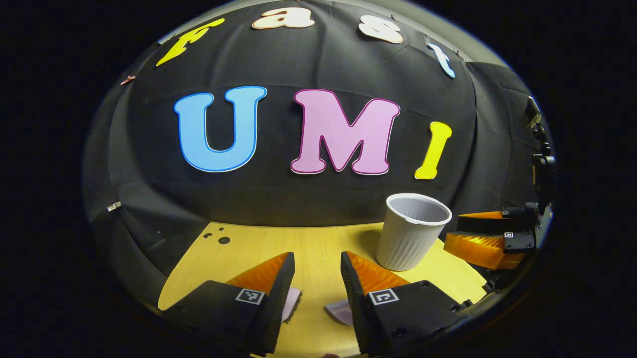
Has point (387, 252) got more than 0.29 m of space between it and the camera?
yes
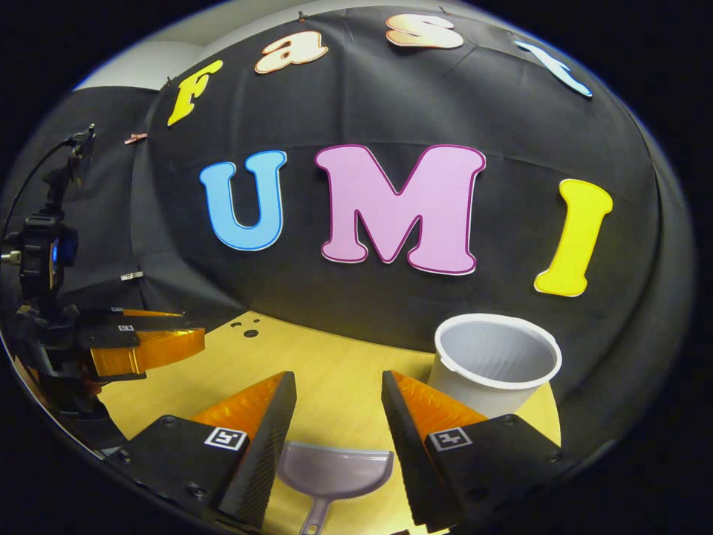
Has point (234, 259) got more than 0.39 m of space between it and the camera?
yes
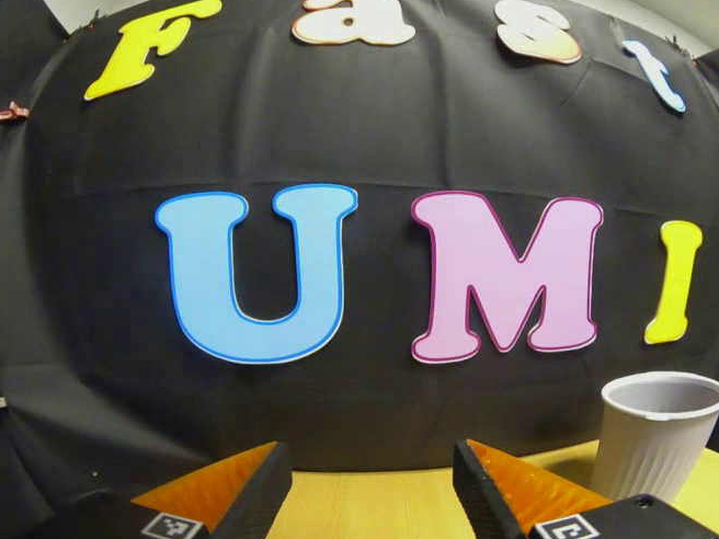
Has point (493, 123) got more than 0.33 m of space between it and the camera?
yes
